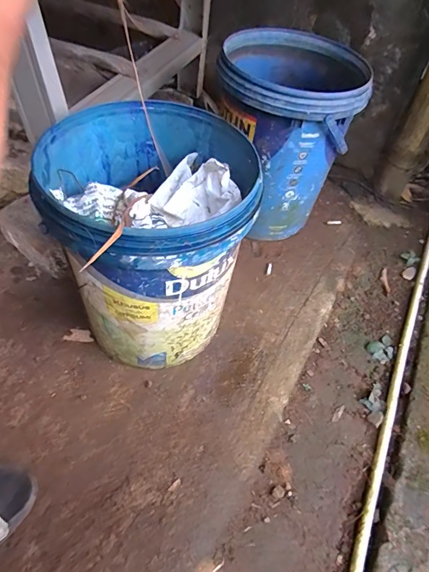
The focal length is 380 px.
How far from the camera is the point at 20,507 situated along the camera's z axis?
54.7 cm

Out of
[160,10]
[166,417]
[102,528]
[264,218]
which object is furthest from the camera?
[160,10]

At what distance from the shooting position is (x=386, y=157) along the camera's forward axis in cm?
106.9

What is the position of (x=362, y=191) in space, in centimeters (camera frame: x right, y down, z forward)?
(44.9, -28.8, 115.5)

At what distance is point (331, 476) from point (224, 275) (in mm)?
390

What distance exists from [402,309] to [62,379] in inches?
30.08

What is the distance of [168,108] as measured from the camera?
625 mm

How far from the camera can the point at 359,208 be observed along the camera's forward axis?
1.12 meters

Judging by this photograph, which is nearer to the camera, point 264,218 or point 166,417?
point 166,417

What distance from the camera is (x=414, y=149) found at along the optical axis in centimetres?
101.9

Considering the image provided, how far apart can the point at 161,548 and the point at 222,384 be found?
0.886 ft

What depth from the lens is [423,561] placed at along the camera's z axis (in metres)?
0.57

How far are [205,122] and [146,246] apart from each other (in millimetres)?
298

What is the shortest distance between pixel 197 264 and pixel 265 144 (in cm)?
40.1

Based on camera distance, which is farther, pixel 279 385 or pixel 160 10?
pixel 160 10

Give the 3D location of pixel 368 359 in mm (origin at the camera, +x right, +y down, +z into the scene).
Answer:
(328, 156, 811)

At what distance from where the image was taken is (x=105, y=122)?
2.015 ft

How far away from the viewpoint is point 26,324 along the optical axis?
2.512 feet

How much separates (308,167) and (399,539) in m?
0.68

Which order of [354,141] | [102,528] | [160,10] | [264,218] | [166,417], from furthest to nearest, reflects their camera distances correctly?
[354,141]
[160,10]
[264,218]
[166,417]
[102,528]

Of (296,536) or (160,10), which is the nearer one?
(296,536)

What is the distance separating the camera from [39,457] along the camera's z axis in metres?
0.61

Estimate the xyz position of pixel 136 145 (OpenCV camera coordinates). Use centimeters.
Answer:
(-13.8, -24.7, 66.9)
